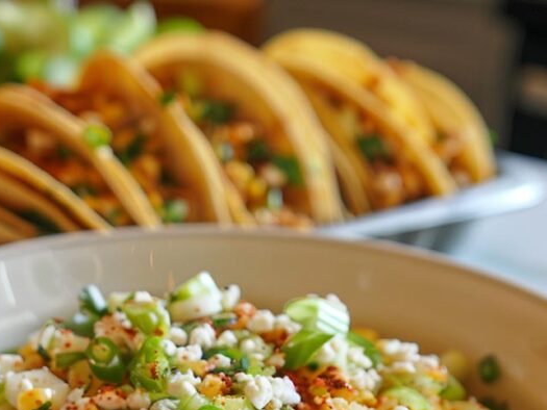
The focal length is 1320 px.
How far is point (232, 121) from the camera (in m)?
0.69
